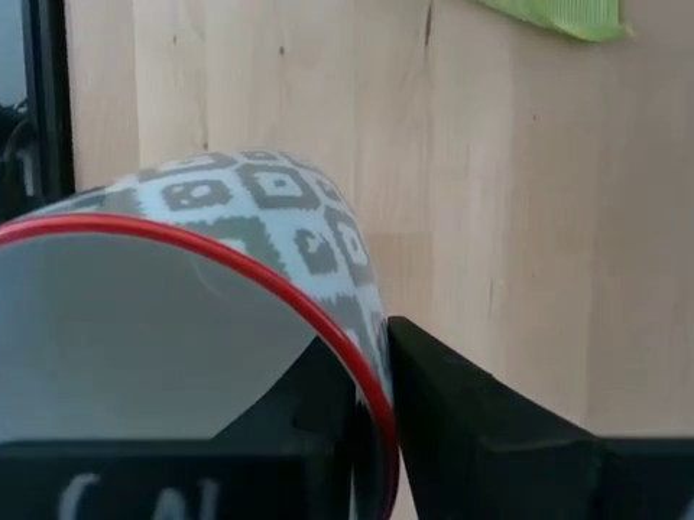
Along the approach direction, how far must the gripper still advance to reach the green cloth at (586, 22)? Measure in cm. 20 cm
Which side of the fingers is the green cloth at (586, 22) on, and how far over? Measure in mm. right: 138 mm
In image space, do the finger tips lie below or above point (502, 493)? above
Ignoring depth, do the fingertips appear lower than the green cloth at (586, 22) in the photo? yes
